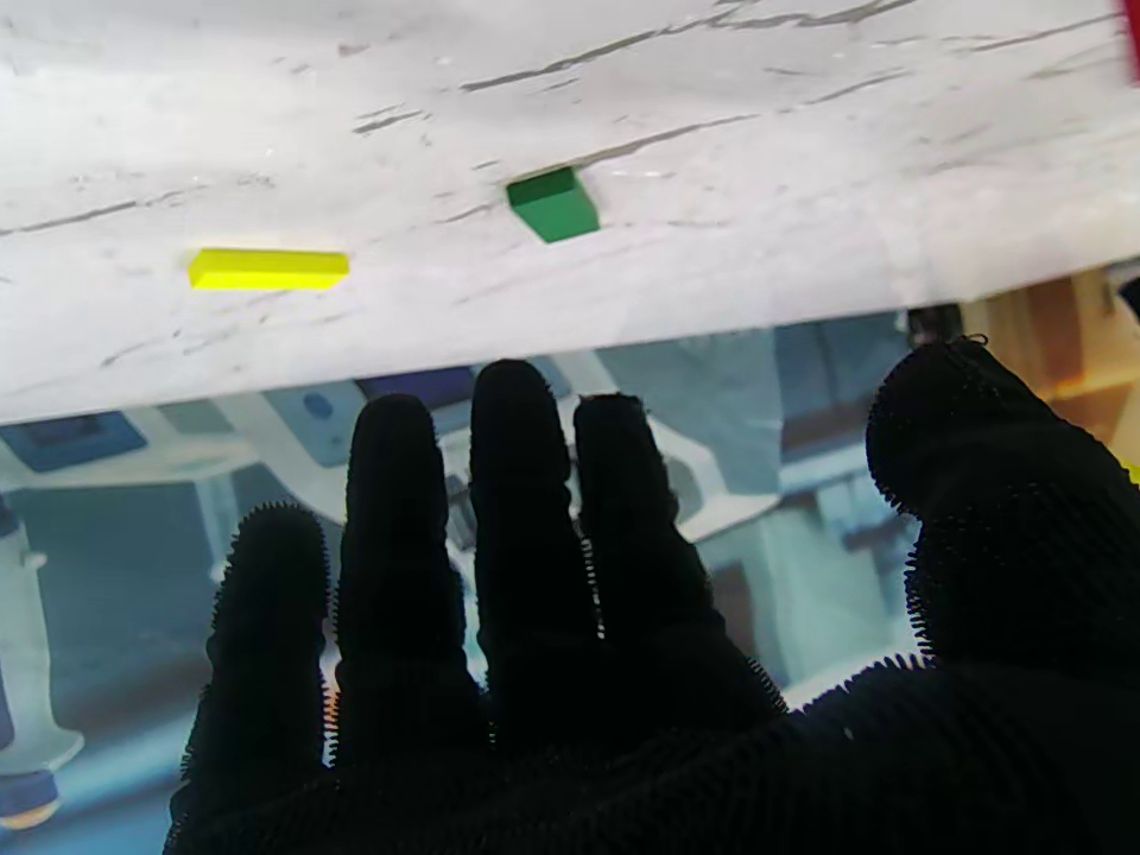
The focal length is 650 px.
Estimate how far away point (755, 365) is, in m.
0.878
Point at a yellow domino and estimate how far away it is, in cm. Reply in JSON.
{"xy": [226, 268], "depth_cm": 19.2}
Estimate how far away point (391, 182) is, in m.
0.165
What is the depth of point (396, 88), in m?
0.121
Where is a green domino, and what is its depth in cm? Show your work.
Position in the image: (549, 200)
Edges: (520, 217), (588, 196)
Apparent size = sqrt((588 - 520)^2 + (217 - 196)^2) = 71 px
Actual size ≈ 2.1 cm
Distance from the camera = focal length * actual size / apparent size = 650 * 2.1 / 71 = 19.2 cm
